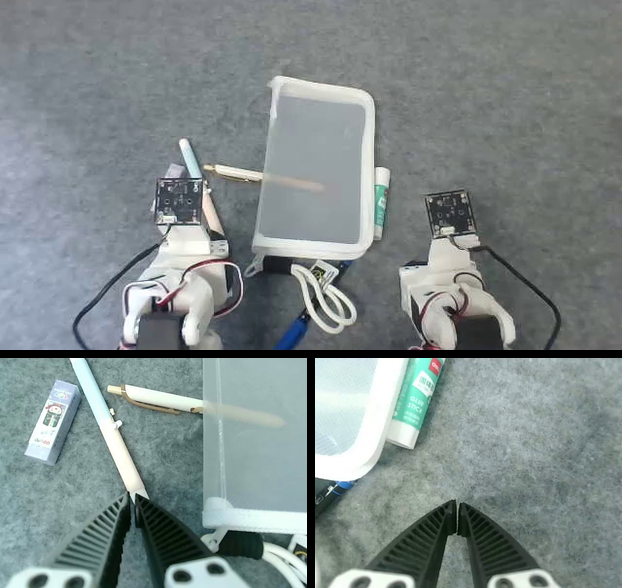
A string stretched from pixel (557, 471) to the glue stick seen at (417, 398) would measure 10.7 cm.
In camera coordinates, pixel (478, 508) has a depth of 15.1 cm.
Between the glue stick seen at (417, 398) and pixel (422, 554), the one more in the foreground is pixel (422, 554).
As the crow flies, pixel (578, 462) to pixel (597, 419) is 3.5 cm.
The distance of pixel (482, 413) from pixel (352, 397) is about 9.5 cm.
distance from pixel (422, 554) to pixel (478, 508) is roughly 6.7 cm
